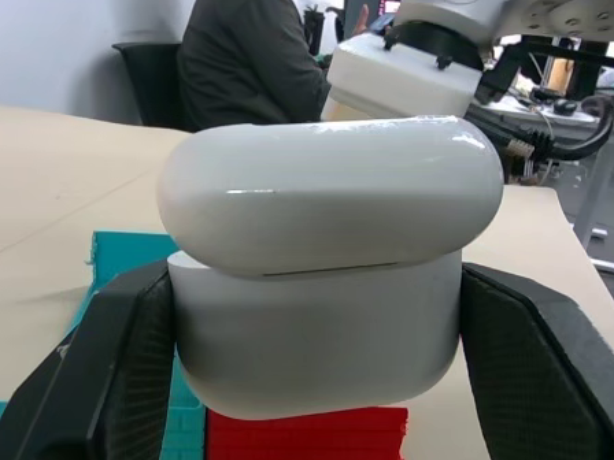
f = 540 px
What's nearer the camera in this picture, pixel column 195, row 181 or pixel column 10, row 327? pixel column 195, row 181
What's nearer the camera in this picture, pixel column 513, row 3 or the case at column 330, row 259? the case at column 330, row 259
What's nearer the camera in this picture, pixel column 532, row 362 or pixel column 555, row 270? pixel column 532, row 362
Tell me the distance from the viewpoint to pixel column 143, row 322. 7.5 cm
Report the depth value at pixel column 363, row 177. 7.8 cm
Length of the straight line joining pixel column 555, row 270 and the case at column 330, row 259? 38.1 cm
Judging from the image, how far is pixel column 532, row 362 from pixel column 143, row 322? 5.3 cm
